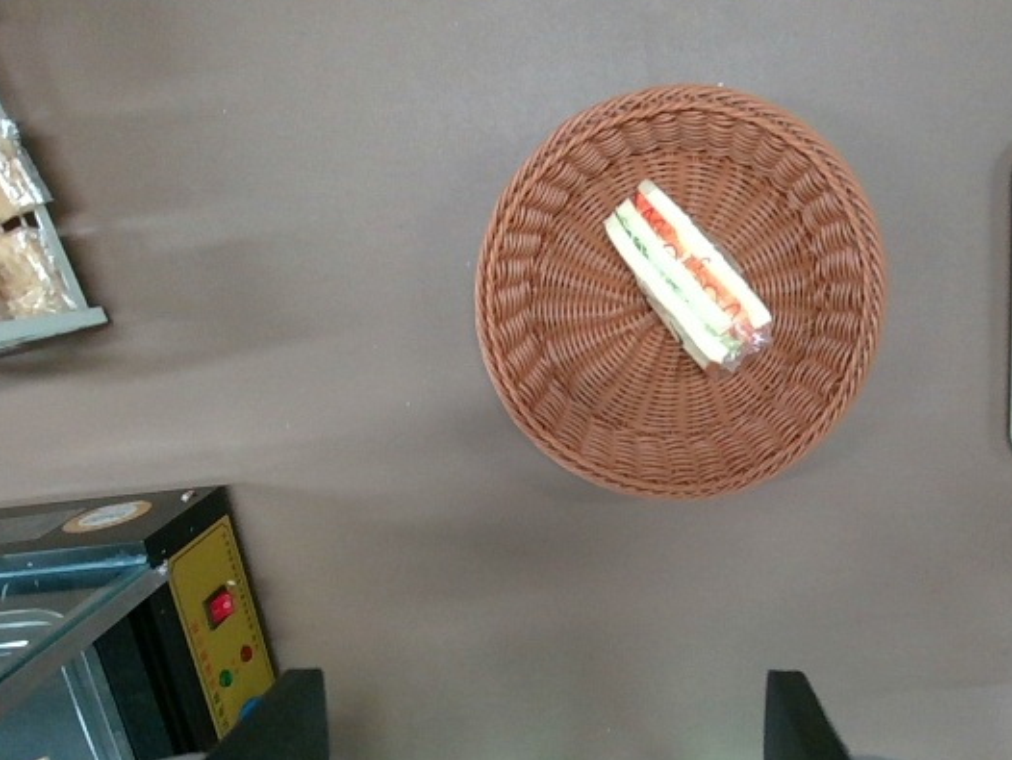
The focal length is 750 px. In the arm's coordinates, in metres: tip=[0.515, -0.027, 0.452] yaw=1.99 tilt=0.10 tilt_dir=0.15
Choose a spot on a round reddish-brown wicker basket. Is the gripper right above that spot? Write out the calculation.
Round reddish-brown wicker basket: at (564, 354)
Going straight down, the gripper lands at: (603, 364)
Gap right in the image: about -0.030 m
Gap up in the image: about 0.008 m
Image right, in the arm's axes = (cos(yaw), sin(yaw)) = (cos(1.99), sin(1.99)) = (-0.407, 0.913)
Image up, in the arm's axes = (-sin(yaw), cos(yaw)) = (-0.913, -0.407)
Move = gap right * image right + gap up * image up = -0.030 * (-0.407, 0.913) + 0.008 * (-0.913, -0.407) = (0.005, -0.031) m
Target = tip + move = (0.515, -0.027) + (0.005, -0.031) = (0.520, -0.058) m
Distance to move = sqrt(0.005^2 + (-0.031)^2) = 0.031 m
Lined up (within 0.02 m)? 0.031 >= 0.02, so no
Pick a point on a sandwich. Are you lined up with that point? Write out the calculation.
Sandwich: at (687, 276)
Going straight down, the gripper lands at: (603, 364)
Gap right in the image: about 0.059 m
Gap up in the image: about 0.070 m
Image right, in the arm's axes = (cos(yaw), sin(yaw)) = (cos(1.99), sin(1.99)) = (-0.407, 0.913)
Image up, in the arm's axes = (-sin(yaw), cos(yaw)) = (-0.913, -0.407)
Move = gap right * image right + gap up * image up = 0.059 * (-0.407, 0.913) + 0.070 * (-0.913, -0.407) = (-0.088, 0.025) m
Target = tip + move = (0.515, -0.027) + (-0.088, 0.025) = (0.427, -0.002) m
Distance to move = sqrt((-0.088)^2 + 0.025^2) = 0.091 m
Lined up (within 0.02 m)? 0.091 >= 0.02, so no
